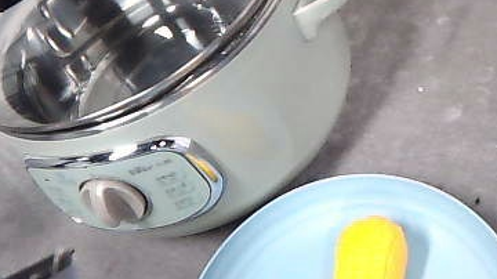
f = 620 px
Would you say the lid or the pot at (167, 83) is farther from the gripper's fingertips? Format: JSON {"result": "lid"}
If we want the gripper farther from the yellow corn, do we nudge it right or left? Format: JSON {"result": "left"}
Relative to the photo, should the yellow corn be pushed down or up so it arrives at the lid? Format: JSON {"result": "up"}
